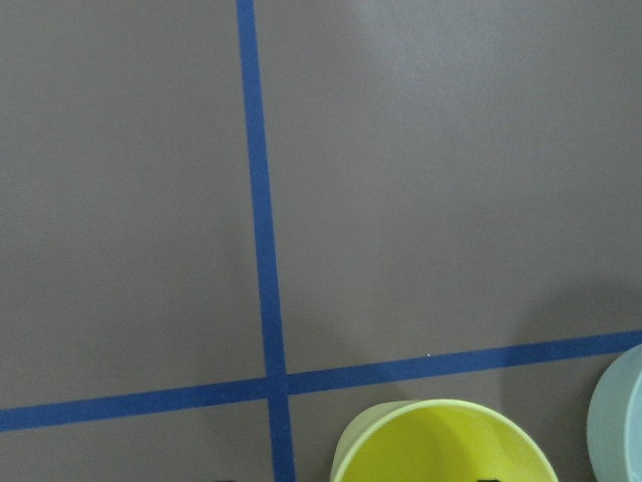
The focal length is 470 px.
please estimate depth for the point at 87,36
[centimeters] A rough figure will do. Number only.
26
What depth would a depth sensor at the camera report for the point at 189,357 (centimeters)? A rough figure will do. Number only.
23
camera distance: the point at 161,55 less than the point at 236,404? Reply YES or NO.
NO
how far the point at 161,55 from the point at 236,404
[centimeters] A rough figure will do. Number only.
19
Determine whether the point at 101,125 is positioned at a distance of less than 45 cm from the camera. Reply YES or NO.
YES
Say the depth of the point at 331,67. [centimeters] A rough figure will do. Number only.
26
